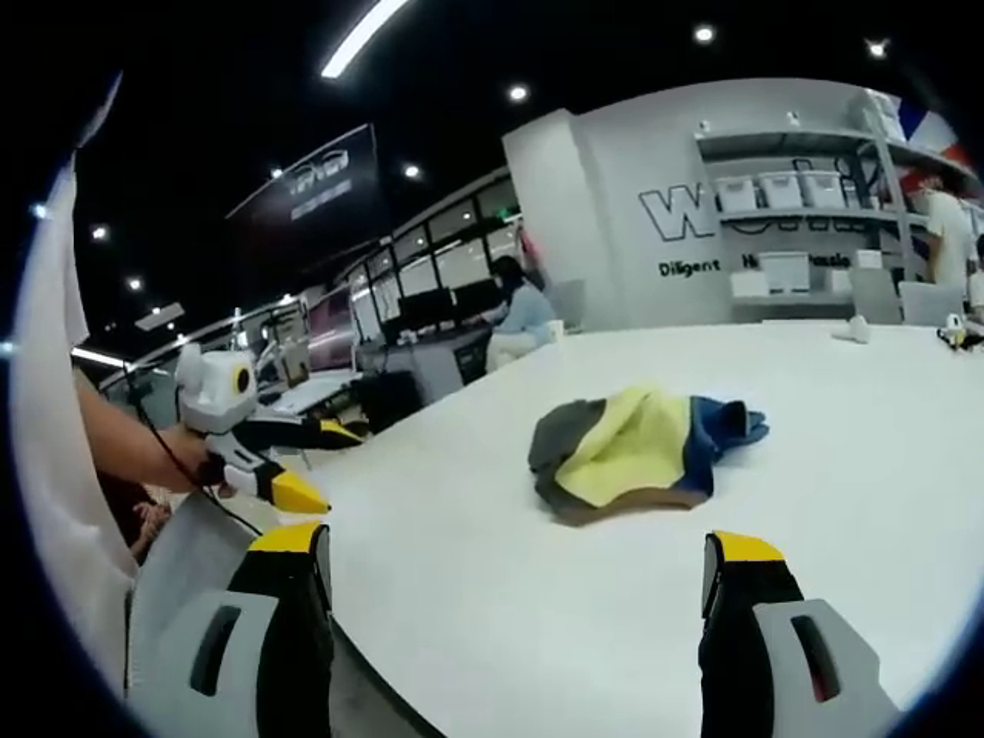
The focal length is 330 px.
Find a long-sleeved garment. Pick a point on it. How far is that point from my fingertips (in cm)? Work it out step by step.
Where the fingertips would meet: at (536, 516), depth ≈ 12.8 cm
Long-sleeved garment: at (531, 311), depth ≈ 229.1 cm
Ahead = object depth − fingertip depth = 229.1 − 12.8 = 216.3 cm
Right of the fingertips ≈ 14.1 cm
Down from the fingertips ≈ -57.5 cm
Straight-line distance = √(ahead² + right² + down²) = √(216.3² + 14.1² + (-57.5)²) = 224.3 cm
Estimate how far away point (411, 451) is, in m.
0.575
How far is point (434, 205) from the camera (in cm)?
413.5
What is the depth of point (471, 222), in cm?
394.3
